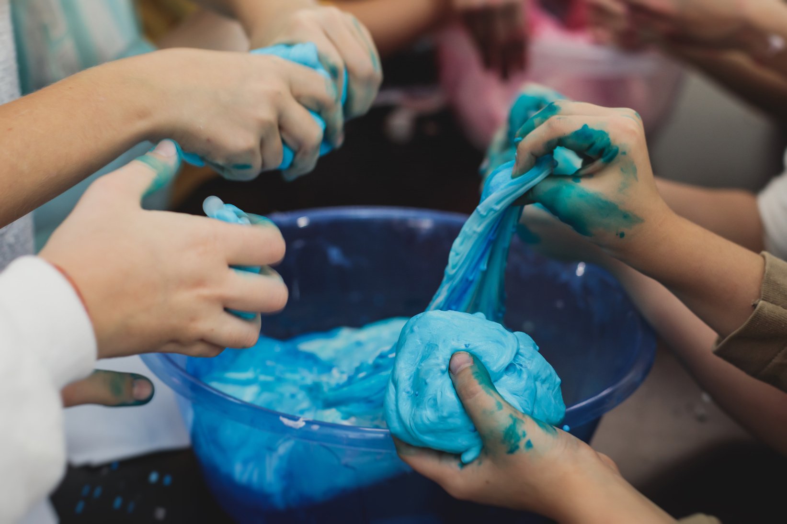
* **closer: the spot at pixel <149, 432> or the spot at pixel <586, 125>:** spot at pixel <586, 125>
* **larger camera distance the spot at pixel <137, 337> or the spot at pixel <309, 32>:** spot at pixel <309, 32>
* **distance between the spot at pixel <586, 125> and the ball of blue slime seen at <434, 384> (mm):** 160
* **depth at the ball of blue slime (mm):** 495
